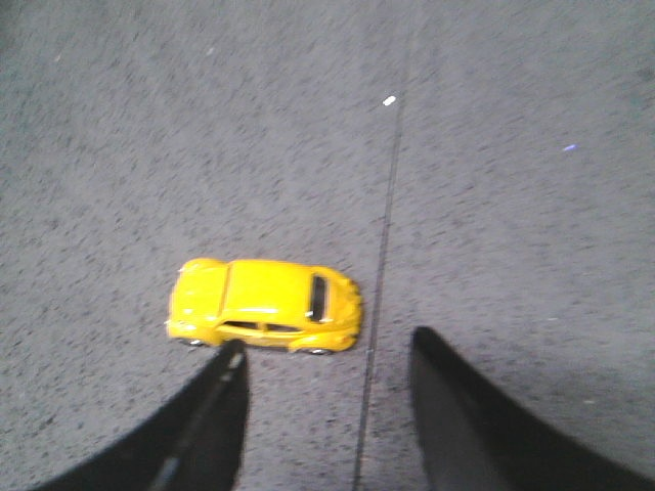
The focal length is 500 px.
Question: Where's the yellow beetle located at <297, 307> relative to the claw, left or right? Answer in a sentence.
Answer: With the gripper as reference, the yellow beetle located at <297, 307> sits to the left.

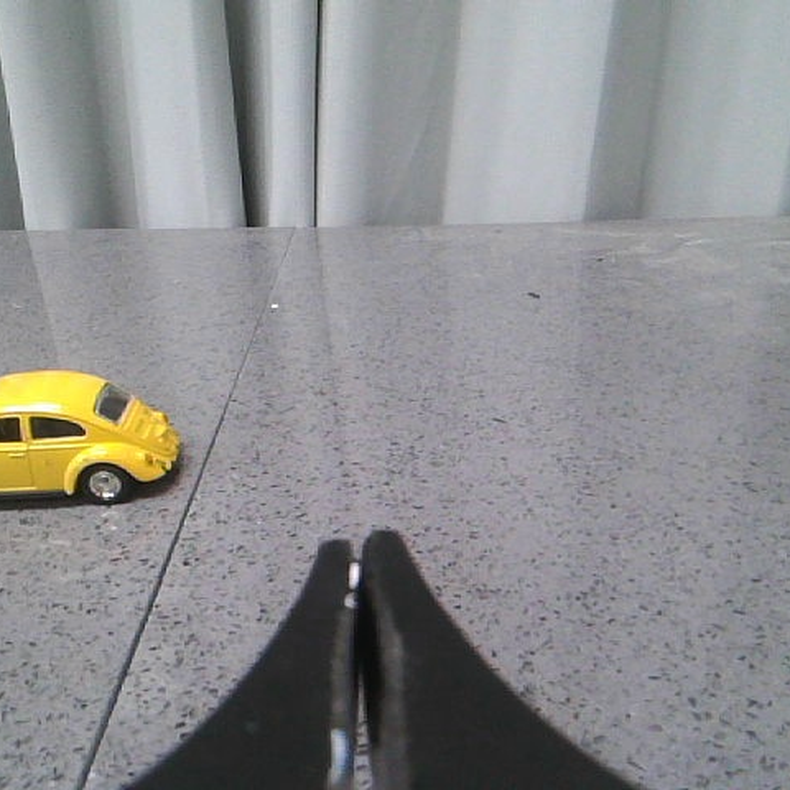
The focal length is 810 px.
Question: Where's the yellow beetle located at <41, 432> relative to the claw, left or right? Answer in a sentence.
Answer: With the gripper as reference, the yellow beetle located at <41, 432> sits to the left.

